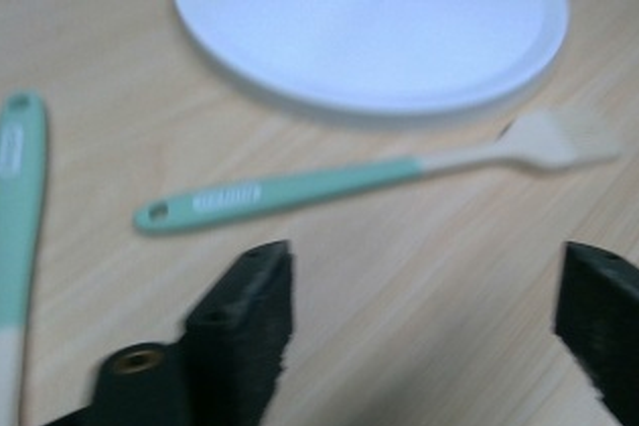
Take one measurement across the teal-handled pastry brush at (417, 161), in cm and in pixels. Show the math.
Physical span ≈ 20.0 cm
Edge pixels: (146, 205), (606, 131)
Apparent span = √((606 - 146)² + (205 - 131)²) = 466 px
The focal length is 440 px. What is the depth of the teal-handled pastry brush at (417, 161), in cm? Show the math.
Depth = focal length · physical span / apparent span = 440 · 20.0 / 466 = 18.9 cm
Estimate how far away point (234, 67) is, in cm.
19.0
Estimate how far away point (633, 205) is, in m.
0.188
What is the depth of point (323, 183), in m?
0.170
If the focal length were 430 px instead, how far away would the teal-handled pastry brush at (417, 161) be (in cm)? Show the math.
Depth = focal length · physical span / apparent span = 430 · 20.0 / 466 = 18.5 cm
